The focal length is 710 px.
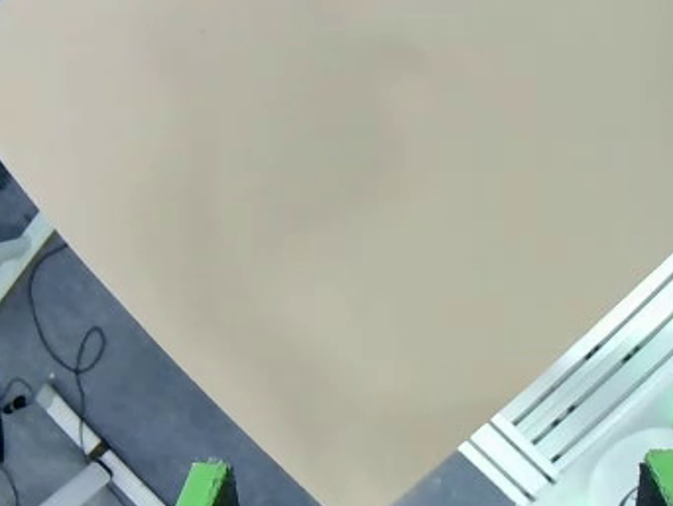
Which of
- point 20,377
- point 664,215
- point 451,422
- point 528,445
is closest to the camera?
point 664,215

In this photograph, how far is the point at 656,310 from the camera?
65.8 centimetres

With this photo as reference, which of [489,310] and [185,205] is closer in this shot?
[489,310]

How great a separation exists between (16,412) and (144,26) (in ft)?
4.882

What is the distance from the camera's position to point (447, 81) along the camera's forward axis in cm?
54.0

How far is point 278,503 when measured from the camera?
1626 mm

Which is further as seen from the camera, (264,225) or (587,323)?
(264,225)

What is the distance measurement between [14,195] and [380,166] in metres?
1.395

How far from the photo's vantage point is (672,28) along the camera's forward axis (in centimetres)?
49.4

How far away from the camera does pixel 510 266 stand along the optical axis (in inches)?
21.57

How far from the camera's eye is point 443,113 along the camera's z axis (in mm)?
544

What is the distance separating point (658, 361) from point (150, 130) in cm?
53.4

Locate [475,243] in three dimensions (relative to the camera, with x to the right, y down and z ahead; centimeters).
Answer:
(10.8, -0.8, 55.2)

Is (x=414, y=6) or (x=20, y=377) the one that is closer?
(x=414, y=6)

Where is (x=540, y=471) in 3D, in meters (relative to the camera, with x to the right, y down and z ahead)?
(0.211, 0.231, 0.708)

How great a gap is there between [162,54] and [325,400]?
1.070ft

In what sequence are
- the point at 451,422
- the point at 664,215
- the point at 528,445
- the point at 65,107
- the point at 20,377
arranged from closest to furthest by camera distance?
the point at 664,215
the point at 451,422
the point at 65,107
the point at 528,445
the point at 20,377

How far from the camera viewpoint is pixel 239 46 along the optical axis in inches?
22.55

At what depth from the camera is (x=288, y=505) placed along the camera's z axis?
1.621 m

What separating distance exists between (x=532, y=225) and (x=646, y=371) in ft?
0.819

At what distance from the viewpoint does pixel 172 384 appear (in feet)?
5.367

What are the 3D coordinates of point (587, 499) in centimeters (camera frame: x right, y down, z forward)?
(25.9, 26.0, 68.8)

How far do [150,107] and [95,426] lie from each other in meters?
1.316
